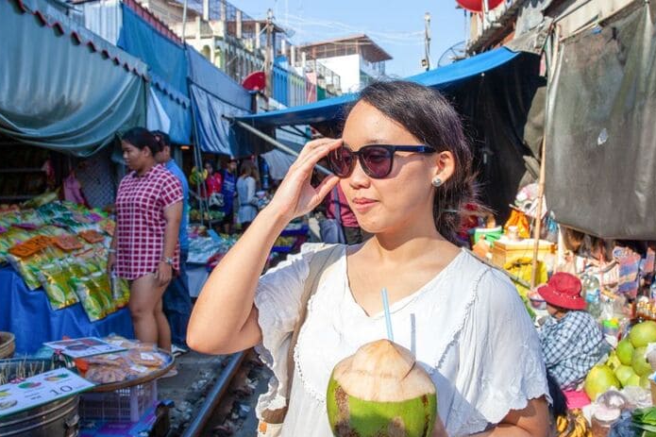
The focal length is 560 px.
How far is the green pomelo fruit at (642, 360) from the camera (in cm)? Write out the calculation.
Opposite edges: (636, 348), (644, 377)
Physical size ≈ 22.7 cm
Size in pixels = sqrt((644 - 636)^2 + (377 - 348)^2) = 30 px
Depth = focal length * physical size / size in pixels = 560 * 22.7 / 30 = 423.7 cm
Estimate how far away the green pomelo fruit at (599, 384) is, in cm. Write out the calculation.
Opposite edges: (583, 388), (615, 373)
Physical size ≈ 27.7 cm
Size in pixels = sqrt((615 - 583)^2 + (388 - 373)^2) = 35 px
Depth = focal length * physical size / size in pixels = 560 * 27.7 / 35 = 443.2 cm
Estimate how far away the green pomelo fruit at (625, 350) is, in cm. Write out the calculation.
Opposite edges: (626, 337), (626, 365)
Physical size ≈ 23.1 cm
Size in pixels = 365 - 337 = 28 px
Depth = focal length * physical size / size in pixels = 560 * 23.1 / 28 = 462.0 cm
